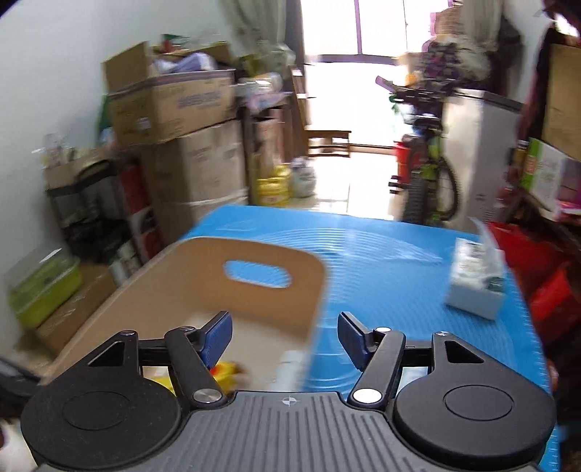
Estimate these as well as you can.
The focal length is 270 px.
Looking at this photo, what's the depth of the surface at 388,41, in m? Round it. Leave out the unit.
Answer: 2.08
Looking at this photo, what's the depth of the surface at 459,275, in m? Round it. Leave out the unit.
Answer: 0.34
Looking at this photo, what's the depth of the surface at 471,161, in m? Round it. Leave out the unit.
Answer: 1.13
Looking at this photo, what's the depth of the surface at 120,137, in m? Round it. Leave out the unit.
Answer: 0.79
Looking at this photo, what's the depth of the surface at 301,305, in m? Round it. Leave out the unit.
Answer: 0.32
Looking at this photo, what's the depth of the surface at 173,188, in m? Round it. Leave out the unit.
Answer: 0.95
